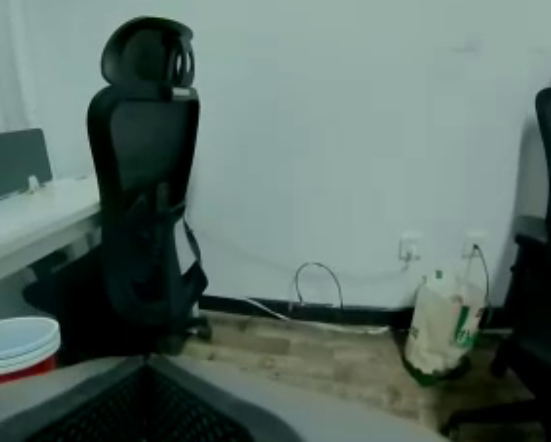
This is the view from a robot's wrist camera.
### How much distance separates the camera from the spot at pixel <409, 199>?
113.3 centimeters.

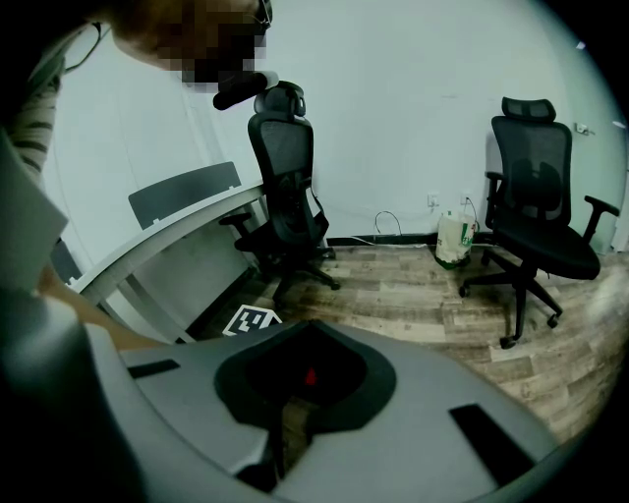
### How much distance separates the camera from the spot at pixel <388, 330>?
61.5 centimeters.

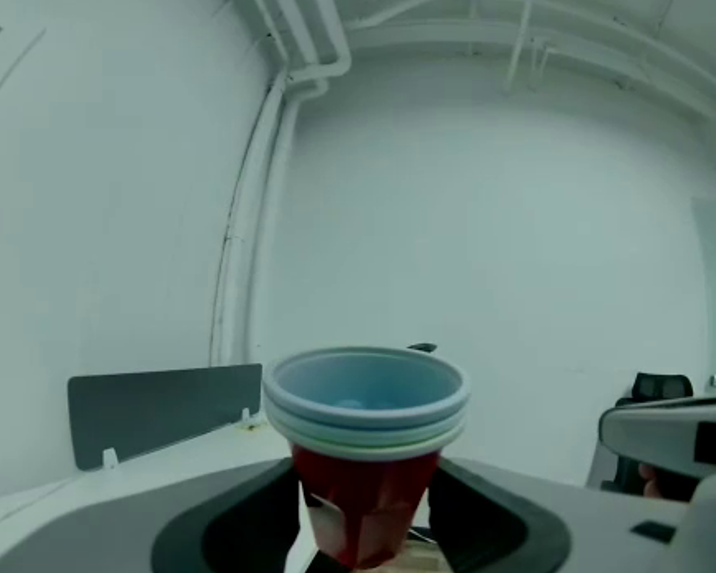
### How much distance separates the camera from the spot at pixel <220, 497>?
5.4 centimeters.

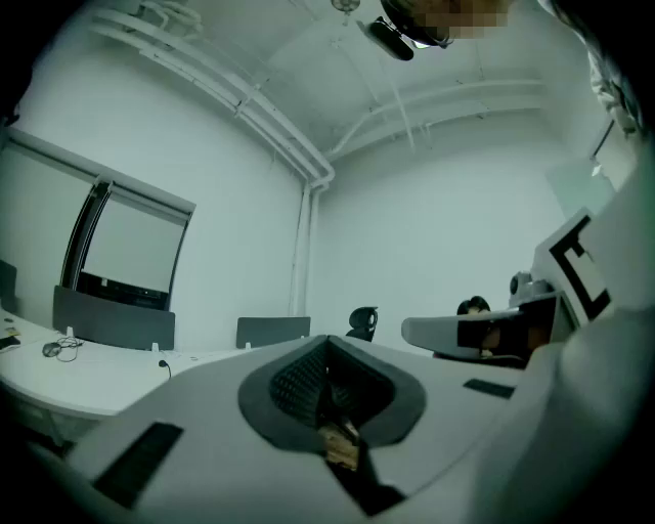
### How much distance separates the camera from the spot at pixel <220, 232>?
106.0 centimeters.

